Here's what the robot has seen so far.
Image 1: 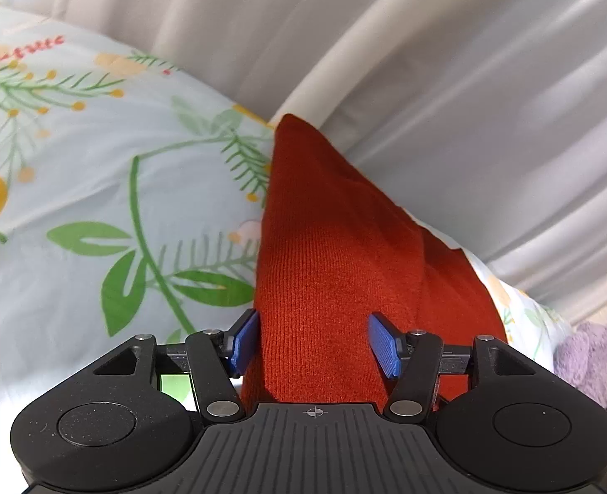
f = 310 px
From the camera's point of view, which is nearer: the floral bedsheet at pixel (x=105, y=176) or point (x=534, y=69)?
floral bedsheet at pixel (x=105, y=176)
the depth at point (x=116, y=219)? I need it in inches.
6.9
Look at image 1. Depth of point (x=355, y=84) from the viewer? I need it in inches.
12.3
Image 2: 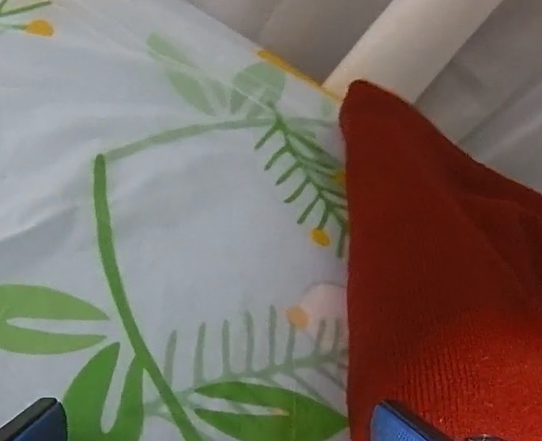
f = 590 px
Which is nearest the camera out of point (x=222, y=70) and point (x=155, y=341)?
point (x=155, y=341)
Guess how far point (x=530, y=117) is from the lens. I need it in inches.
15.8
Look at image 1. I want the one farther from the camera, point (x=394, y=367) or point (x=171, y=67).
point (x=171, y=67)
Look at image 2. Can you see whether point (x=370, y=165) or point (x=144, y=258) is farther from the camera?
point (x=370, y=165)
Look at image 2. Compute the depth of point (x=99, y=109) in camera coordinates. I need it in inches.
9.8
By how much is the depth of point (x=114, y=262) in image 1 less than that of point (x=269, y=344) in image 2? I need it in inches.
2.1
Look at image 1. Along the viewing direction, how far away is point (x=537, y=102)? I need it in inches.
11.8
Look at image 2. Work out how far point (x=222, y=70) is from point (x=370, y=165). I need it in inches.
3.9
